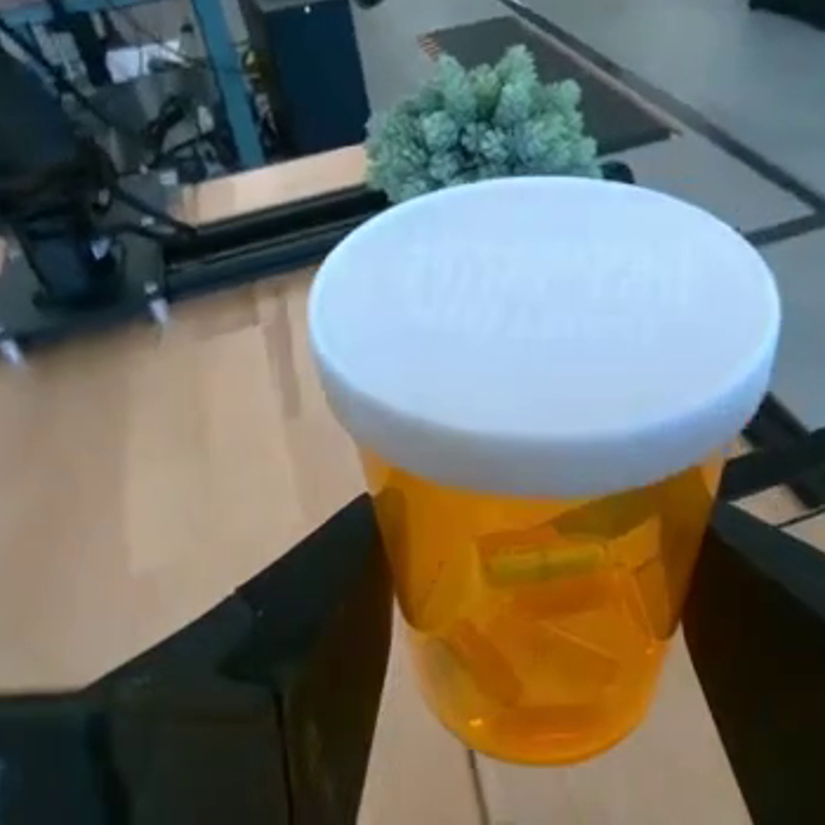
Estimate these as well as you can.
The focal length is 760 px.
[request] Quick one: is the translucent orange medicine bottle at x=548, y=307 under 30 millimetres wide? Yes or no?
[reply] no
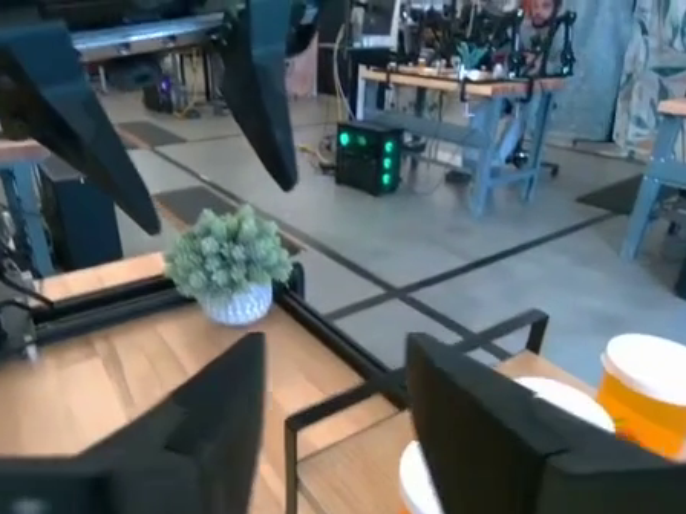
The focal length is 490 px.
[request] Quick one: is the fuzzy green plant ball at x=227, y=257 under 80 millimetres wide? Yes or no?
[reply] no
